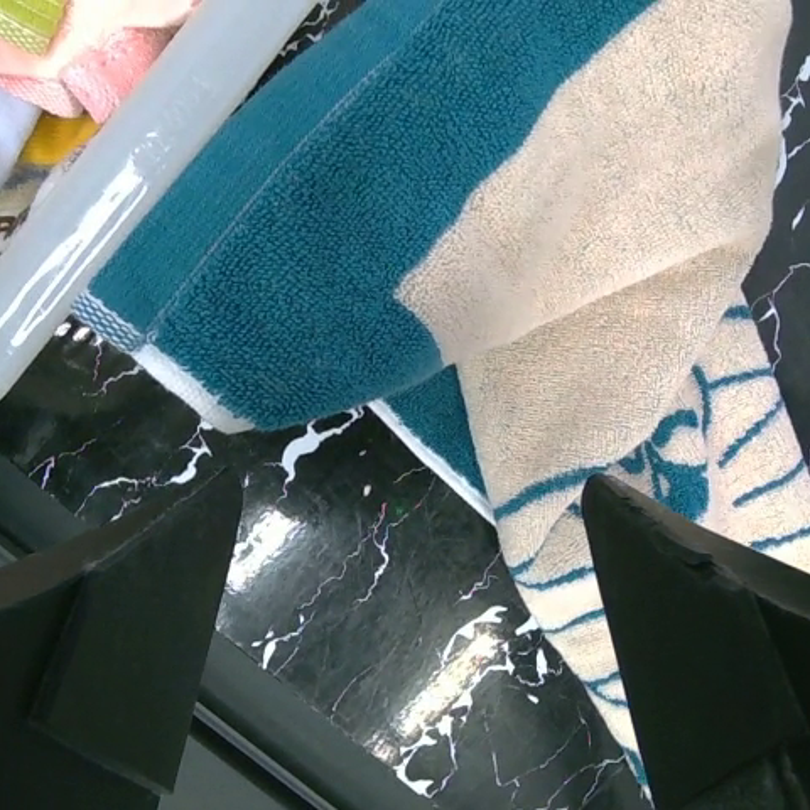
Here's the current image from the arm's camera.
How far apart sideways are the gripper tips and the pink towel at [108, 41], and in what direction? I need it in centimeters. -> 7.7cm to the left
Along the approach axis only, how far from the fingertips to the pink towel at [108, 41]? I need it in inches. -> 3.8in
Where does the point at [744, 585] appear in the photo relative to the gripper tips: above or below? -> below
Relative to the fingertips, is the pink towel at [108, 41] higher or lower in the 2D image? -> higher
